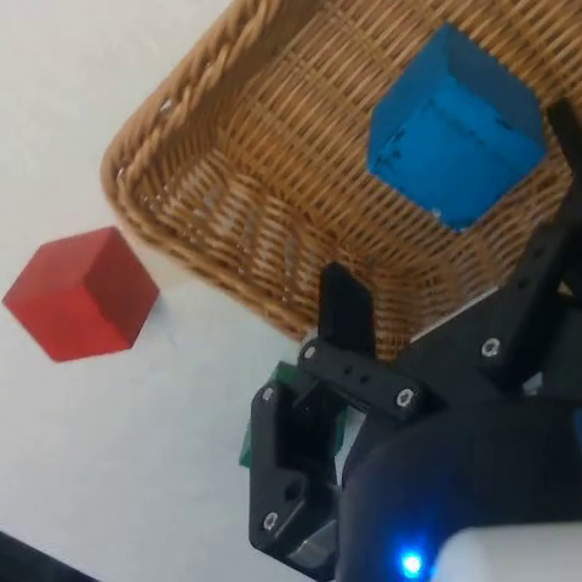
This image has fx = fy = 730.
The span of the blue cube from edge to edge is six centimetres.
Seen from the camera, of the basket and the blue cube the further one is the basket.
